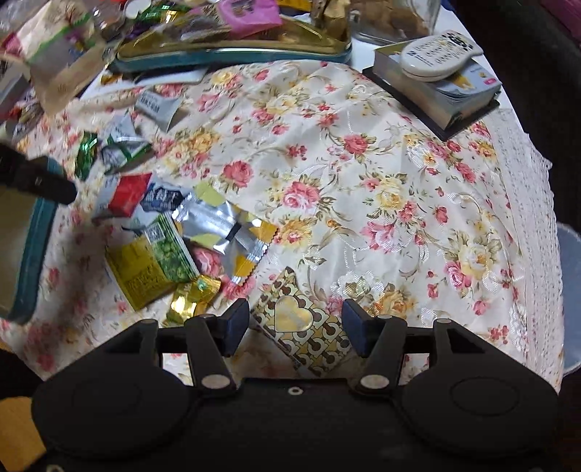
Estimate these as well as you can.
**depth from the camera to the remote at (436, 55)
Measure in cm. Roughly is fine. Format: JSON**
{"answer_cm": 19}

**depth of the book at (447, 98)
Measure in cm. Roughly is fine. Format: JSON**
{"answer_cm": 20}

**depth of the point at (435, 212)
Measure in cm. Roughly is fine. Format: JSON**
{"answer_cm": 20}

